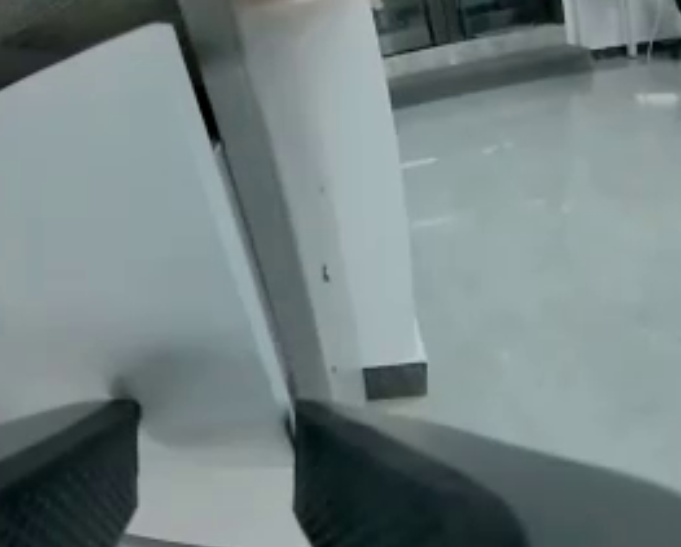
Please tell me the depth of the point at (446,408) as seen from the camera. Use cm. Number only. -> 65.0
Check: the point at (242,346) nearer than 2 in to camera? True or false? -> False.
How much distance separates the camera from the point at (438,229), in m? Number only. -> 1.100
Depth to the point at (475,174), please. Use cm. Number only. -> 132.0
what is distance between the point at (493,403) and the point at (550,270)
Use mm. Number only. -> 377
